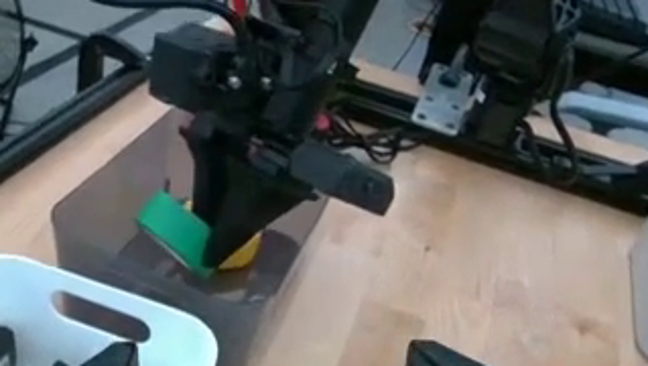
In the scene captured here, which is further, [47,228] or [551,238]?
[551,238]

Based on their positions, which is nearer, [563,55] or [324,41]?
[324,41]

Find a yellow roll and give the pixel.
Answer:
(240, 255)

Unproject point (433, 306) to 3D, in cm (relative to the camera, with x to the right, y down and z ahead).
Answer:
(8.0, 9.4, 51.1)

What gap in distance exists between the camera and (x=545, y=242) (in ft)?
2.057

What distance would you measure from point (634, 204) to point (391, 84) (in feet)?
0.952

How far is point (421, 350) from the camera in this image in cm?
10.4

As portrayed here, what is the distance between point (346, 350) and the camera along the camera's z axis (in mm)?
445

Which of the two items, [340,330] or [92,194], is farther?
[340,330]

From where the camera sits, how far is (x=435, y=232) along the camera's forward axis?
0.597 m

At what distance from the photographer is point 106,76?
28.14 inches

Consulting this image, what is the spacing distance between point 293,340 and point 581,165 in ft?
1.356

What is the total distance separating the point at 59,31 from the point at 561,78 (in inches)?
102.72

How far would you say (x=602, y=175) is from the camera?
0.714 m

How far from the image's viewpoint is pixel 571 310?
1.805 feet

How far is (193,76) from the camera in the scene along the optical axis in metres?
0.330

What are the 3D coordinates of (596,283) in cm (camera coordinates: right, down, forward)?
(22.5, 8.7, 59.3)

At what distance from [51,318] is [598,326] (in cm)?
41.6
